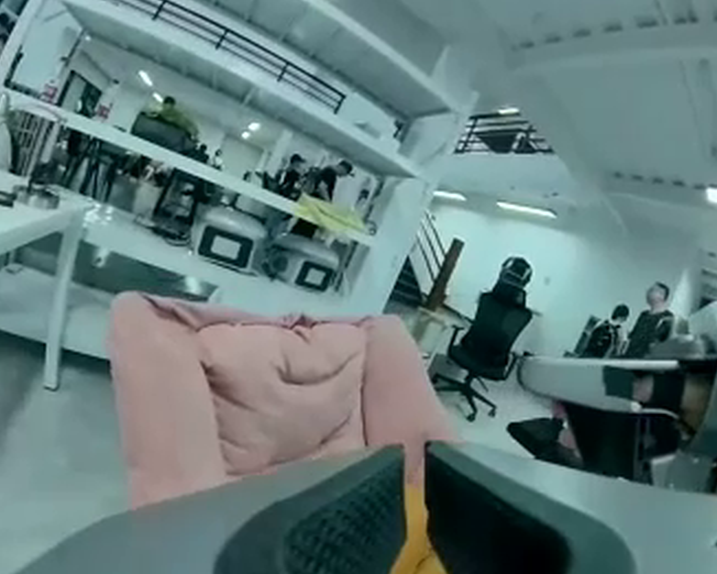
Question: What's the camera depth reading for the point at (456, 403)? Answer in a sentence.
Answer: As far as I can tell, the point at (456, 403) is 2.60 metres from the camera.

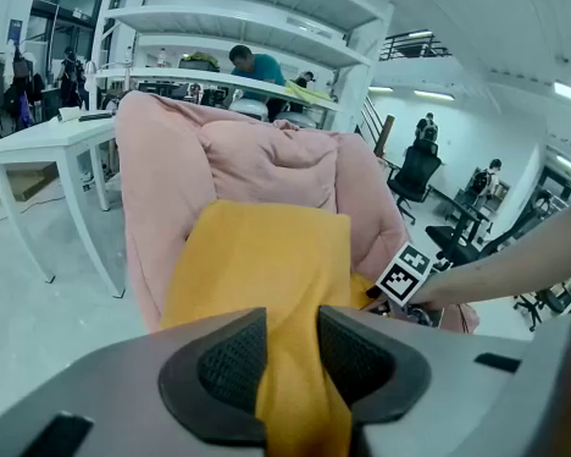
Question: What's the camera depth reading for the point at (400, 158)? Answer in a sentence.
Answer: As far as I can tell, the point at (400, 158) is 3.99 metres from the camera.

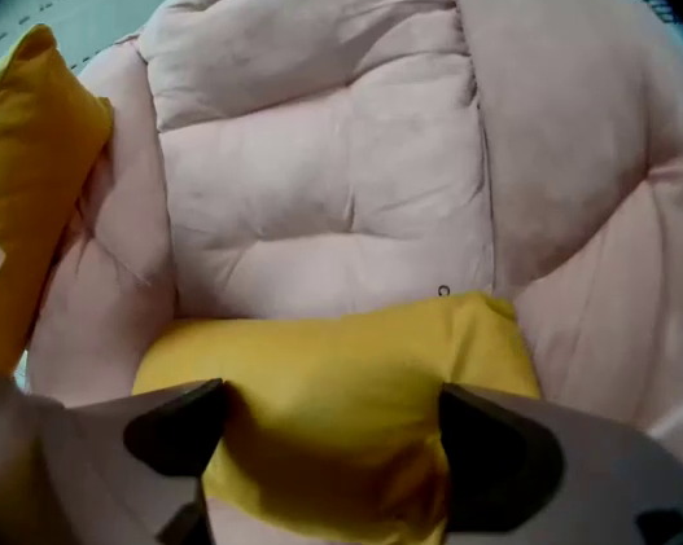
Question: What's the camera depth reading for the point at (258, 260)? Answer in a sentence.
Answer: As far as I can tell, the point at (258, 260) is 0.21 metres from the camera.

